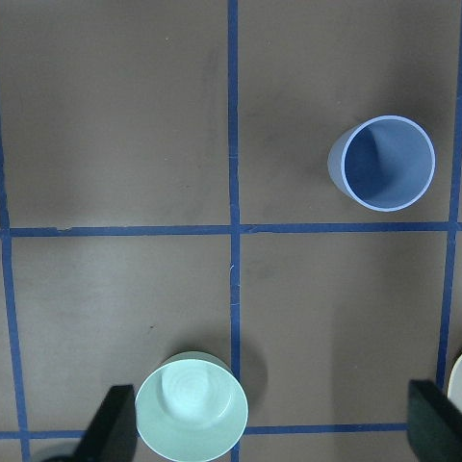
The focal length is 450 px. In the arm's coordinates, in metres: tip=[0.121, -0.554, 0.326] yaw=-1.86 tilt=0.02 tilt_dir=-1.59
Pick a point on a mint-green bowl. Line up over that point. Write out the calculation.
Mint-green bowl: at (192, 408)
Where the gripper would land: (240, 252)
Gap right in the image: about -0.059 m
Gap up in the image: about -0.181 m
Image right, in the arm's axes = (cos(yaw), sin(yaw)) = (cos(-1.86), sin(-1.86)) = (-0.285, -0.958)
Image up, in the arm's axes = (-sin(yaw), cos(yaw)) = (0.958, -0.285)
Move = gap right * image right + gap up * image up = -0.059 * (-0.285, -0.958) + (-0.181) * (0.958, -0.285) = (-0.157, 0.108) m
Target = tip + move = (0.121, -0.554) + (-0.157, 0.108) = (-0.036, -0.446) m
Distance to move = sqrt((-0.157)^2 + 0.108^2) = 0.191 m
Lined up to begin with (within 0.02 m)? 0.191 >= 0.02, so no
